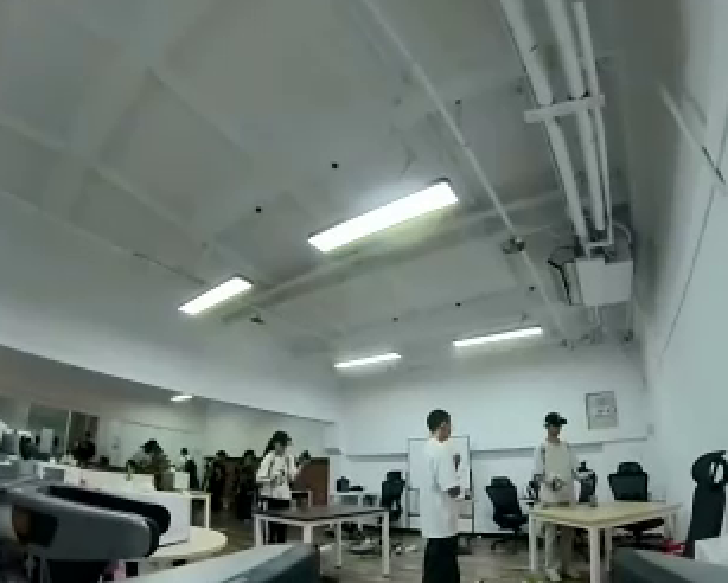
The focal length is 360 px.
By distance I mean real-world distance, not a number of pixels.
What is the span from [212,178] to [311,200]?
3.274 ft

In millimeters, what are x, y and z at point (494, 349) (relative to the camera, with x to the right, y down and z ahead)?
(2151, 929, 5673)

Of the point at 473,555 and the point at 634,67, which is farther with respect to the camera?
the point at 473,555

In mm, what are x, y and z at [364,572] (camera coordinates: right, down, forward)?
(-154, 3086, 3300)

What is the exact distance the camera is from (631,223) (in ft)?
9.066

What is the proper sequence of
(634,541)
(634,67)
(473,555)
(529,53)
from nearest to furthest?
(529,53), (634,67), (634,541), (473,555)

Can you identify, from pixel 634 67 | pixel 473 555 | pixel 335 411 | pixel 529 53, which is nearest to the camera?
pixel 529 53

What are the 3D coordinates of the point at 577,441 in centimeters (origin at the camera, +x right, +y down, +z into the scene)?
(307.8, 213.9, 430.3)

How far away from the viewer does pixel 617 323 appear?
4.278m

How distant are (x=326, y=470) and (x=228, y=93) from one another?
628.8cm

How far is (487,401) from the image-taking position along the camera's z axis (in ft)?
17.930

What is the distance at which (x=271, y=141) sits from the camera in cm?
317.7

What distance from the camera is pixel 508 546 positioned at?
3.899 meters

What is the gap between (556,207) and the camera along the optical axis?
121.84 inches

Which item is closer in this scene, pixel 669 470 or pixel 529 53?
pixel 529 53

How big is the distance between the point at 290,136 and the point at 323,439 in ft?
18.705

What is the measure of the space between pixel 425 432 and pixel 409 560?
2.452 m

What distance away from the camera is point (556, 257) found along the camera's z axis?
3054 mm

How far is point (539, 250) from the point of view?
3.592 meters

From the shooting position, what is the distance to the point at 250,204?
3.912 metres

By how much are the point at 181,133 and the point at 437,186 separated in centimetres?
236.5

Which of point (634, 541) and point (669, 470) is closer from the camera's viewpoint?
point (669, 470)

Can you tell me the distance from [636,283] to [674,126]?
8.508 ft
